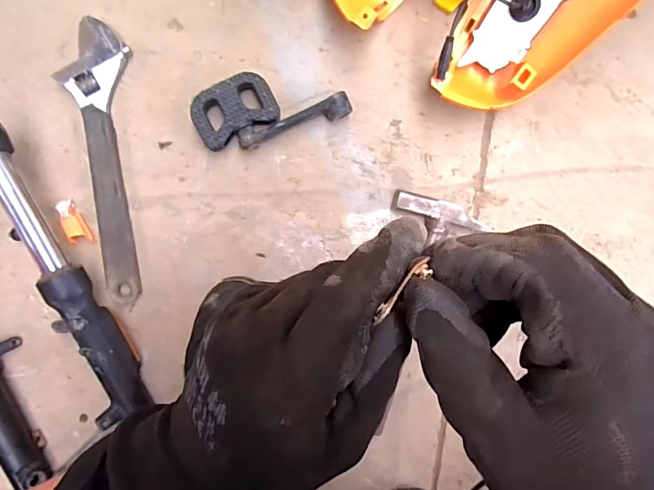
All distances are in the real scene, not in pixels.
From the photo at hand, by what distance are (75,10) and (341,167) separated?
323 millimetres

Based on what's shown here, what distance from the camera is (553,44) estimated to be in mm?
439

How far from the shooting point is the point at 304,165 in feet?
1.581

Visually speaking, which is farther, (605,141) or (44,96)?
(605,141)

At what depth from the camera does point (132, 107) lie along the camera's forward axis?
1.520 feet

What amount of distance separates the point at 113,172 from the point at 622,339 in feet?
1.557

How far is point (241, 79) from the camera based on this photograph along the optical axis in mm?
444

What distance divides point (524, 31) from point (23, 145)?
54.2cm

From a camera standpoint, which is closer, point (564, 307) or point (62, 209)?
point (564, 307)

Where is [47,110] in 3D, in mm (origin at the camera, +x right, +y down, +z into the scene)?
(-298, -143, 458)

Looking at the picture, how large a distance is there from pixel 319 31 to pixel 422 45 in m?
0.115

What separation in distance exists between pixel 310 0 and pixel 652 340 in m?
0.463

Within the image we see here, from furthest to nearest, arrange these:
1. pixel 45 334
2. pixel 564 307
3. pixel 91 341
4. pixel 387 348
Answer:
pixel 45 334 → pixel 91 341 → pixel 387 348 → pixel 564 307

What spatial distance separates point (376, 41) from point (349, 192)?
0.168 m

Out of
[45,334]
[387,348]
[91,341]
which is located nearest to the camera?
[387,348]

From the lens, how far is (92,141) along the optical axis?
455 mm

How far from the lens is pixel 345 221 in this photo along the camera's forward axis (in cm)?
48.6

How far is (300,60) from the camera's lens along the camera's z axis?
0.473m

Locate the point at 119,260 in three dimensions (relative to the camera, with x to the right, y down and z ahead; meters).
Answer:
(-0.226, 0.017, 0.468)

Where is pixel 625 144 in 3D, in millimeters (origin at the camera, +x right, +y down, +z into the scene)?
(354, -119, 509)

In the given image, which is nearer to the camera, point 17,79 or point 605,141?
point 17,79

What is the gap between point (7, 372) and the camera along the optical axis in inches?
18.66

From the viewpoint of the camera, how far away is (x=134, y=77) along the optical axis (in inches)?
18.19
